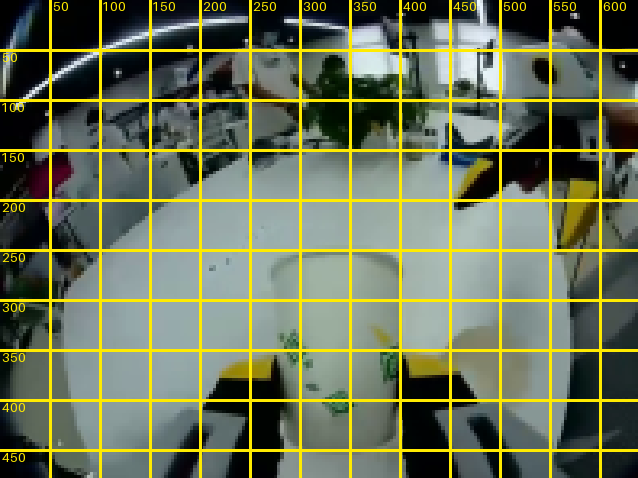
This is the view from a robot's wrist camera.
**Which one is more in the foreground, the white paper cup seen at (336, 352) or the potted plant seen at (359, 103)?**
Looks like the white paper cup.

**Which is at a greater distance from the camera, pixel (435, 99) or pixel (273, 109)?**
The more distant is pixel (435, 99).

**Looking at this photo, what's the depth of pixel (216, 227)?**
57.3 centimeters from the camera.

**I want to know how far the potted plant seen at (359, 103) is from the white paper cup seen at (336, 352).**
Straight line: 67.3 centimeters.

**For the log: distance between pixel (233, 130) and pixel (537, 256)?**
Somewhere around 315.3 centimeters.

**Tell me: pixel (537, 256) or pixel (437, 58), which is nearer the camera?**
Pixel (537, 256) is closer.

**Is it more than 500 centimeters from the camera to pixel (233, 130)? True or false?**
False.

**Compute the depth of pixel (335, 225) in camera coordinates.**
48.3 centimeters.

